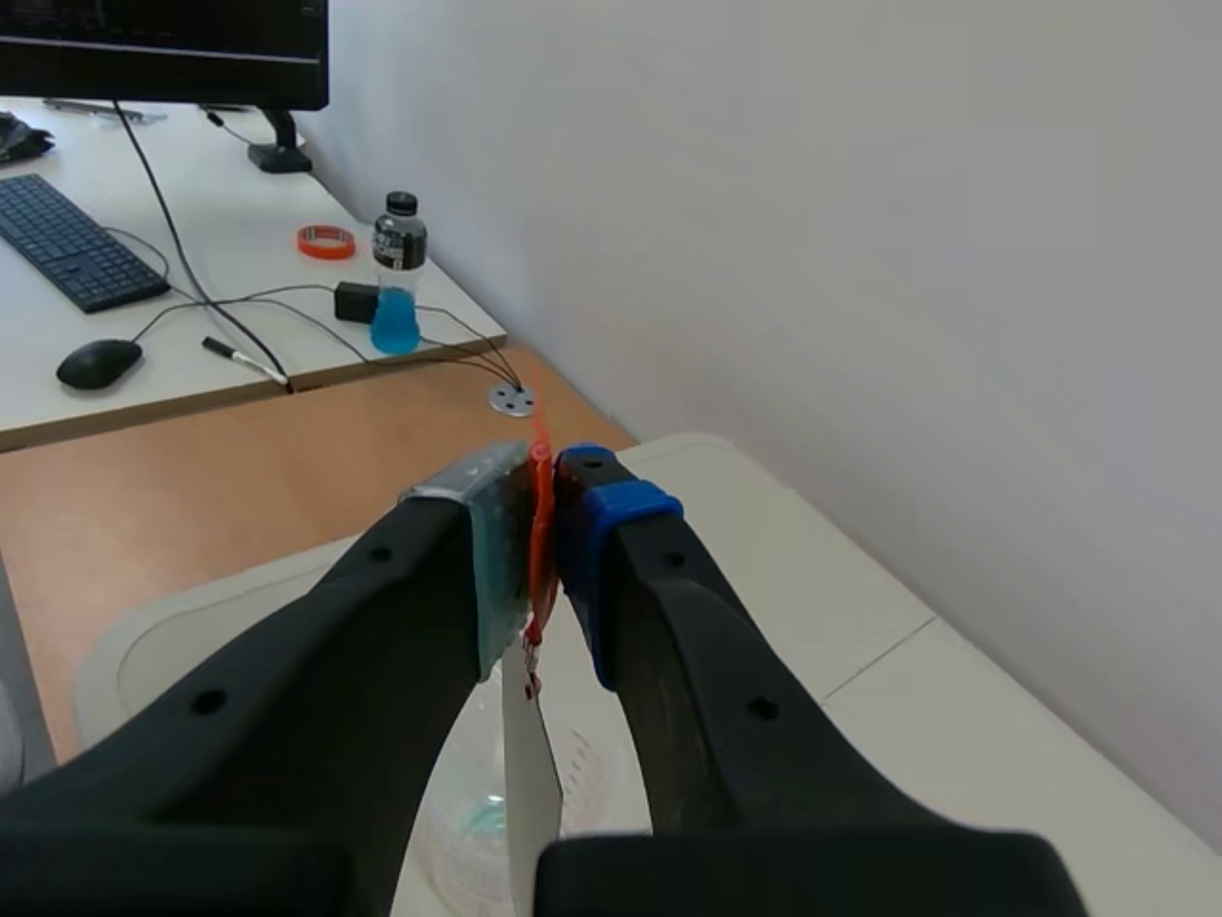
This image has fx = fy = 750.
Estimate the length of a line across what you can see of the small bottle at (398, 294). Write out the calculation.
Real size ≈ 23.2 cm
Edges: (396, 354), (402, 192)
Apparent size = √((402 − 396)² + (354 − 192)²) = 162 px
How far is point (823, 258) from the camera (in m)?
0.750
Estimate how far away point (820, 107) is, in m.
0.708
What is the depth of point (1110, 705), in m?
0.651
